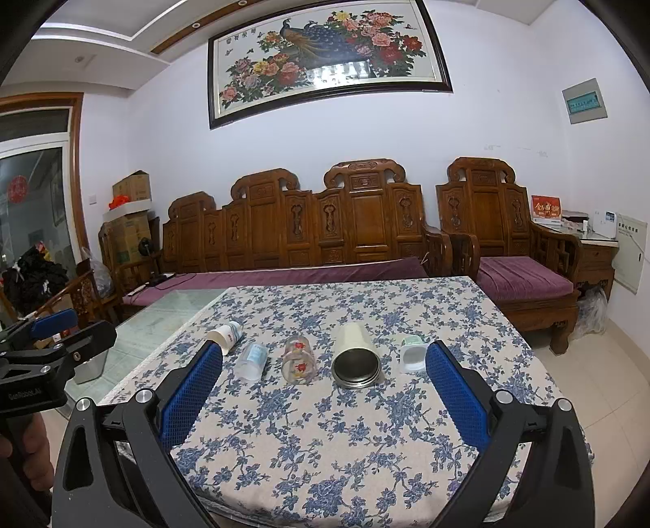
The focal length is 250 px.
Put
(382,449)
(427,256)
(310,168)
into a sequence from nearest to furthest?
(382,449)
(427,256)
(310,168)

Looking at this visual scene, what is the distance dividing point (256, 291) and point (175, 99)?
6.705 ft

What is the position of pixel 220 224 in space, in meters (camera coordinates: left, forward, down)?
(0.782, 1.755, -0.370)

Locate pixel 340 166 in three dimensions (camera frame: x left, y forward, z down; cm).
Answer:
(-10.5, 150.3, -68.7)

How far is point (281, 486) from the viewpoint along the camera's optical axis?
243 mm

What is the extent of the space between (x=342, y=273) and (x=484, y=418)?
4.354 ft

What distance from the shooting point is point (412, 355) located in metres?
0.44

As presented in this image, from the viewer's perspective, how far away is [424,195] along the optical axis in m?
1.46

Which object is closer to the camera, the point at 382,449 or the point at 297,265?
the point at 382,449

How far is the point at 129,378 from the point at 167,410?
63.1 centimetres

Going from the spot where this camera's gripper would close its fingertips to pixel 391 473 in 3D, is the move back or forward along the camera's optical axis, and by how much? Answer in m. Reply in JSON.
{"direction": "forward", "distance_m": 0.119}

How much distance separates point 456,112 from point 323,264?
1.39 m

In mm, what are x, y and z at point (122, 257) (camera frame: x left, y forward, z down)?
(1688, 1598, -139)

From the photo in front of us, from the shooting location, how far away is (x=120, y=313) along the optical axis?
4.955 feet

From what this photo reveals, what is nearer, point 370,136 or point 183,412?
point 183,412

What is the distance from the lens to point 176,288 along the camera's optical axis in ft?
4.85

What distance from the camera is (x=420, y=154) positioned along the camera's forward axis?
1.39m

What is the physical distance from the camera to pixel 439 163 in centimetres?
137.7

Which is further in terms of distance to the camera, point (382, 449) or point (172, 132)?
point (172, 132)

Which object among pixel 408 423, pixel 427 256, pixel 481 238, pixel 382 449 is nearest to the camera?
pixel 382 449

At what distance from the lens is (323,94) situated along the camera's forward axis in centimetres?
137.6

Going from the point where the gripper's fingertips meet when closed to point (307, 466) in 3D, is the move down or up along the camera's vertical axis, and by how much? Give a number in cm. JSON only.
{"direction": "down", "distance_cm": 23.6}

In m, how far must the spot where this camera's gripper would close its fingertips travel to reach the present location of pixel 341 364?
0.32

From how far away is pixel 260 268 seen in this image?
1710 mm

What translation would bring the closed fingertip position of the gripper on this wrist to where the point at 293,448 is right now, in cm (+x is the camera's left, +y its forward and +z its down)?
(4.8, 18.2, 22.9)

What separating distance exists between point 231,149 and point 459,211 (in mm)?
1659

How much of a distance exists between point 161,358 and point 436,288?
87.8 centimetres
